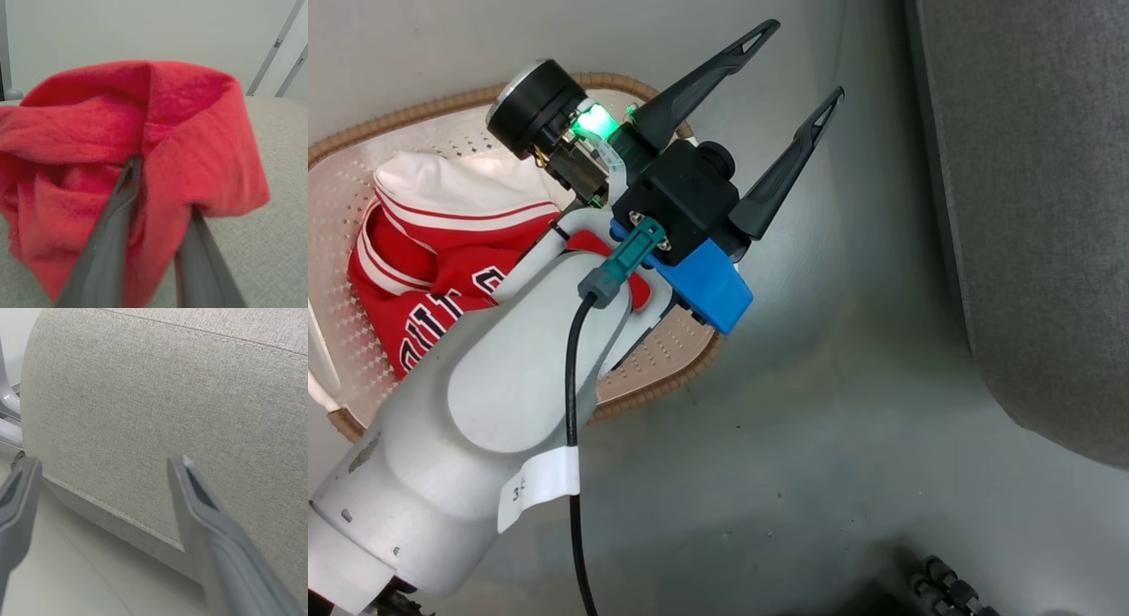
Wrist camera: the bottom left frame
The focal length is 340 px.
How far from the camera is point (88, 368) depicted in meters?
0.315

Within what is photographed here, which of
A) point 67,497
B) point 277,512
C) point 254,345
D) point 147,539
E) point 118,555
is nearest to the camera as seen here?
point 254,345

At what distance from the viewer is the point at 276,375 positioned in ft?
0.842

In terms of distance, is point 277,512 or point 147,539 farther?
point 147,539

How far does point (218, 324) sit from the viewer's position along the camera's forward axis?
277mm

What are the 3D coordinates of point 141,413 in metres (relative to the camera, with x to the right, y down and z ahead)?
(-0.011, -0.045, 0.307)

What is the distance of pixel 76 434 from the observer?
35.8 centimetres

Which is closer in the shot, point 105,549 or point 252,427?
point 252,427

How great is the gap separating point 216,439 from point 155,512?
0.115m

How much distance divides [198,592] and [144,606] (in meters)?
0.077

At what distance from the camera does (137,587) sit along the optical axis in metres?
0.462

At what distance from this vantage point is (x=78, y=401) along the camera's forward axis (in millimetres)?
336

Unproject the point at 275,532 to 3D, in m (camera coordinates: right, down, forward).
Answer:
(0.102, 0.059, 0.300)

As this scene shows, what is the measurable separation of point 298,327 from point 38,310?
573 millimetres

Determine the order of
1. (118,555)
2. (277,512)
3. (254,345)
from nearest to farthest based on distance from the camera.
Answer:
(254,345), (277,512), (118,555)

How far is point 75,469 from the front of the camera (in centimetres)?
38.7

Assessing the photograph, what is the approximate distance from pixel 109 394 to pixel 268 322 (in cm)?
14.7

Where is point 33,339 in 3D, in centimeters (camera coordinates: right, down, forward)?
(-13.6, -13.9, 35.8)

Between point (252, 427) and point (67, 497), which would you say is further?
point (67, 497)

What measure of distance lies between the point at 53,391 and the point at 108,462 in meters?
0.097

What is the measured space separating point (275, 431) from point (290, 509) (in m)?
0.067

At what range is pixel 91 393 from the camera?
1.061ft

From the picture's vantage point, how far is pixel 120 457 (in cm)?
34.3
